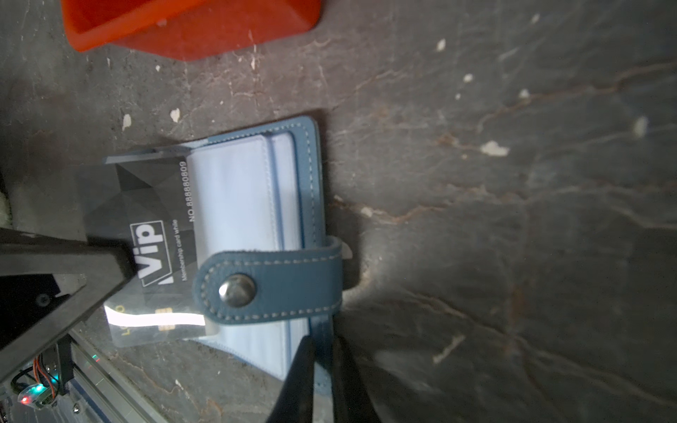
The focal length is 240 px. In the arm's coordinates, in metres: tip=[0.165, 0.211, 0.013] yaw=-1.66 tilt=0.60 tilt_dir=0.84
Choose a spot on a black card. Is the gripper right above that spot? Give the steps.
Black card: pixel (146, 219)
Spot straight below the gripper: (321, 347)
Offset right in the picture ≈ -0.088 m
Offset up in the picture ≈ 0.044 m
Picture right, in the arm's axes = (cos(yaw), sin(yaw)) = (cos(-1.66), sin(-1.66)) = (-0.089, -0.996)
Picture up, in the arm's axes = (-sin(yaw), cos(yaw)) = (0.996, -0.089)
Move = offset right · picture right + offset up · picture up = -0.088 · (-0.089, -0.996) + 0.044 · (0.996, -0.089) = (0.052, 0.084) m
Target = tip + move = (0.165, 0.211) + (0.052, 0.084) = (0.217, 0.295) m
Length of the move = √(0.052² + 0.084²) = 0.099 m
Lined up (within 0.02 m)? 0.099 ≥ 0.02, so no
